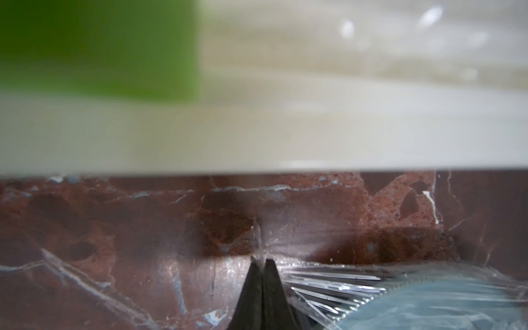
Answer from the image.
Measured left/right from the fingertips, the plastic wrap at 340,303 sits 4.6 centimeters to the right.
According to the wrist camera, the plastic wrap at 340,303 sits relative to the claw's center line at 3.2 centimeters down.
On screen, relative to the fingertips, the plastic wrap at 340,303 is lower.
